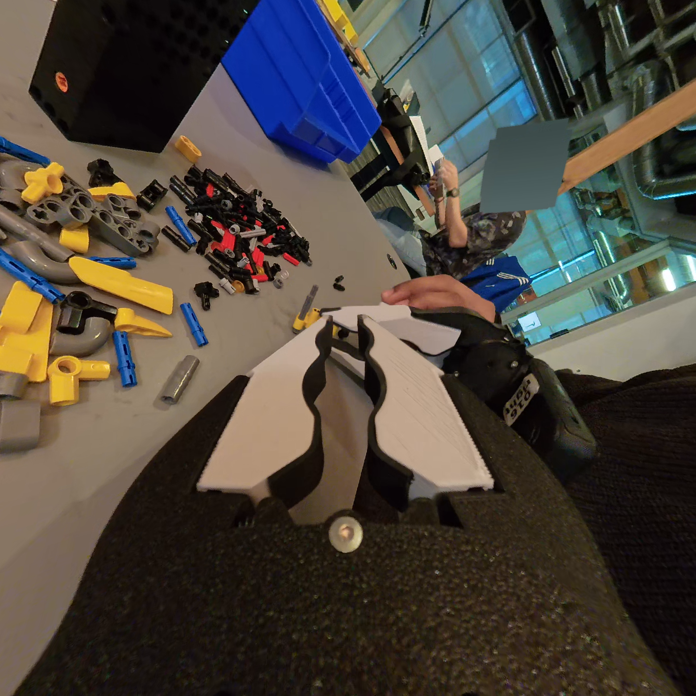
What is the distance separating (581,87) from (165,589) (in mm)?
6076

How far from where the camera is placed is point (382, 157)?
1.524 meters

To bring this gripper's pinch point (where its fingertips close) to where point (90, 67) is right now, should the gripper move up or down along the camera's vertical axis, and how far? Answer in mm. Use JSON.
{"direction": "up", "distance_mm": 105}

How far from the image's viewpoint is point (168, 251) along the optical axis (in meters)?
0.162

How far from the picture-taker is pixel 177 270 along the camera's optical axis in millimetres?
162

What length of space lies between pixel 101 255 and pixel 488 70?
719.2 centimetres

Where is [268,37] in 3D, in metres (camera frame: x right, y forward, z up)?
(-0.080, 0.293, 0.312)

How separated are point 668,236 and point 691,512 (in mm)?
4282

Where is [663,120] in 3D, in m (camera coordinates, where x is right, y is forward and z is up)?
(2.115, 1.957, 1.524)

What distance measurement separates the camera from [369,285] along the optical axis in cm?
40.1

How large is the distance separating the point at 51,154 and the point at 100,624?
0.613ft

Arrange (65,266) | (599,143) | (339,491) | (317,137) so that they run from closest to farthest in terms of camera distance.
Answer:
(65,266)
(339,491)
(317,137)
(599,143)

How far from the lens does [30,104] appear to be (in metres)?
0.136

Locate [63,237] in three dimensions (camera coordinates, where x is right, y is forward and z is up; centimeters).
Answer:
(-11.4, 11.7, 4.4)

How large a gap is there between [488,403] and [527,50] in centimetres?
623.0

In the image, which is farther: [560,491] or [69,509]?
[69,509]

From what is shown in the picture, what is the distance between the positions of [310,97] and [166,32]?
0.697 feet

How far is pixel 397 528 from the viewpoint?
0.175 feet

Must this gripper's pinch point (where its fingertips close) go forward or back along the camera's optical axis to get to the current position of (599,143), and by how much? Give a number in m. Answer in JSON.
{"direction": "forward", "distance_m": 1.926}

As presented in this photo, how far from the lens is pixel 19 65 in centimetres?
14.0

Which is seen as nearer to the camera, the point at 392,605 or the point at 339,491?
the point at 392,605

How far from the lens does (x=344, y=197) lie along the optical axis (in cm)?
48.4

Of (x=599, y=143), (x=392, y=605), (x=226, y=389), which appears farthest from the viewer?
(x=599, y=143)

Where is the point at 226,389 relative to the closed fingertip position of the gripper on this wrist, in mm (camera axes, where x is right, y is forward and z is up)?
(-37, -64, -27)

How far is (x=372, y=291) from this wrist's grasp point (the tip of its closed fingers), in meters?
0.255

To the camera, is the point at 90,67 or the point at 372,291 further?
the point at 372,291

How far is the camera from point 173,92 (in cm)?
15.6
